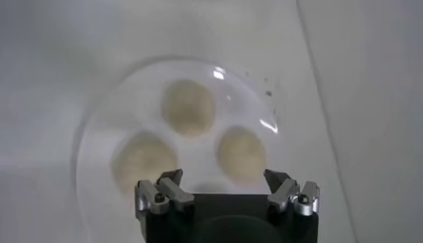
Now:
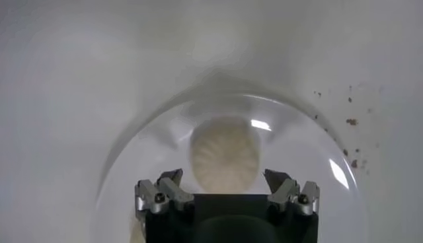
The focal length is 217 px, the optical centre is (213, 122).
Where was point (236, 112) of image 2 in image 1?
[193, 74]
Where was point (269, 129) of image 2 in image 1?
[216, 89]
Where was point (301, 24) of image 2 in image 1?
[235, 25]
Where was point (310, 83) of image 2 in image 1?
[242, 64]
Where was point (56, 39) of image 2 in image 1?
out of view
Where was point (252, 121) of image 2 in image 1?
[204, 82]
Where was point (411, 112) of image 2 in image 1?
[301, 91]
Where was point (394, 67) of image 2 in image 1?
[290, 62]
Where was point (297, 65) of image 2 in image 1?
[233, 51]
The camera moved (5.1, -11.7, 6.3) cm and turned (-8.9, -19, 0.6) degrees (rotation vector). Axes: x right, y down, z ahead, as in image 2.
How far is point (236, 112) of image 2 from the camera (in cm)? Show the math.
Match in image 1: (193, 74)
Lens distortion: small
With the camera's turn undone = (193, 74) rotated by (8.9, 19, -0.6) degrees = (266, 35)
Disparity in y = 35 − 112 = -77 px
Pixels from centre = 35 − 122 = -87 px
Depth = (focal length × move down − pixels from centre × move ahead) ÷ disparity = (217 × (-11.7) − (-87) × 6.3) ÷ (-77) = (-2538.9 − (-548.1)) ÷ (-77) = -1990.8 ÷ (-77) = 25.9 cm
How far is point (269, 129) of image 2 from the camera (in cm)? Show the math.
Match in image 1: (216, 89)
Lens distortion: small
With the camera's turn undone = (216, 89) rotated by (8.9, 19, -0.6) degrees = (292, 49)
Disparity in y = 49 − 129 = -80 px
Pixels from centre = 49 − 122 = -73 px
Depth = (focal length × move down − pixels from centre × move ahead) ÷ disparity = (217 × (-11.7) − (-73) × 6.3) ÷ (-80) = (-2538.9 − (-459.9)) ÷ (-80) = -2079 ÷ (-80) = 26.0 cm
